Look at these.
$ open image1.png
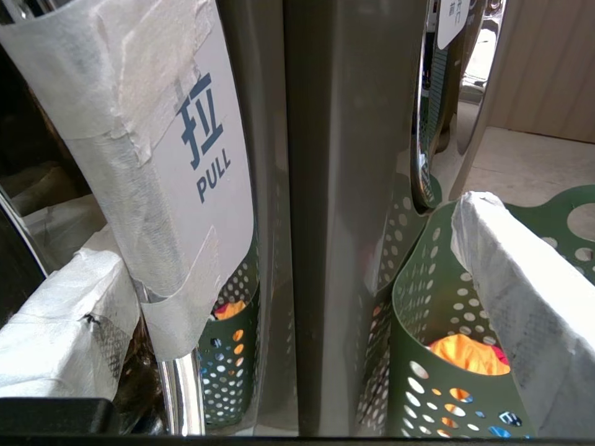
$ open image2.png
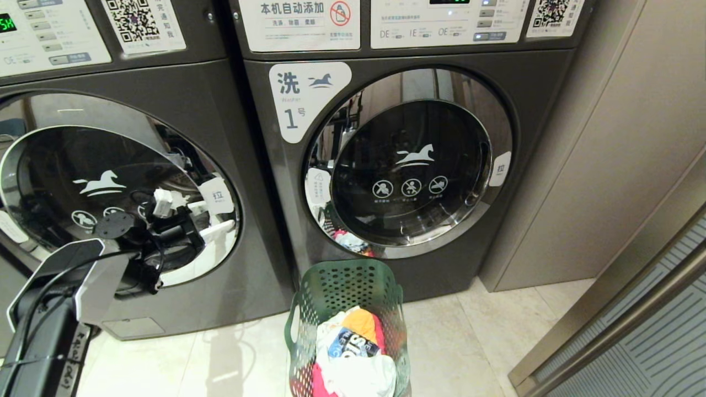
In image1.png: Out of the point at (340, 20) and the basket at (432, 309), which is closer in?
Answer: The point at (340, 20)
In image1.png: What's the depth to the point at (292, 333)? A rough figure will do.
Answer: 0.32 metres
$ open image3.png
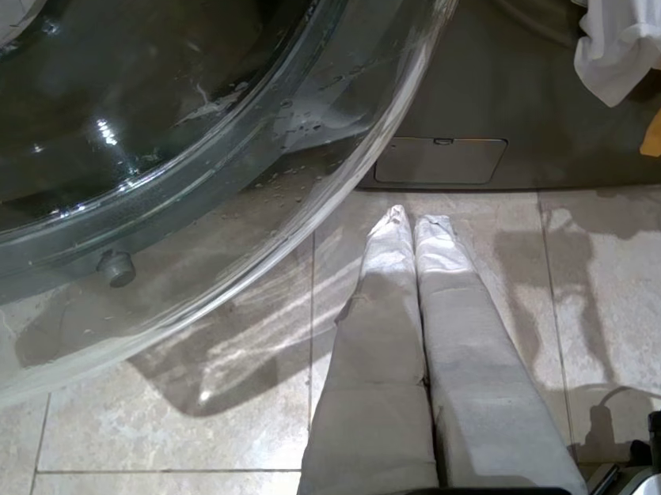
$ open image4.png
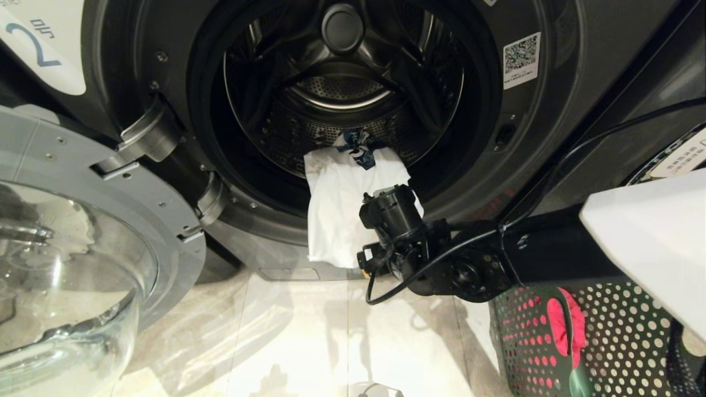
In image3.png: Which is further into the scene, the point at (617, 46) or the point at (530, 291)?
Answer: The point at (530, 291)
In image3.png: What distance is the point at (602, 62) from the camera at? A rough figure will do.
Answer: 0.46 metres
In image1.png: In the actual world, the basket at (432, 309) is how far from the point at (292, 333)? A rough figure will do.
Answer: 0.35 metres
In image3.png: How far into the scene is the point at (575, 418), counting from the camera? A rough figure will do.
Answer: 0.63 metres
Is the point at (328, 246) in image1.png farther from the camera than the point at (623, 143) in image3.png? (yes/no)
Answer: No
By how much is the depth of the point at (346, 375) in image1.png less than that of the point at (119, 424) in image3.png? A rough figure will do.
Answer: 0.28 metres
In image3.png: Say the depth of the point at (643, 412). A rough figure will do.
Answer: 0.63 metres
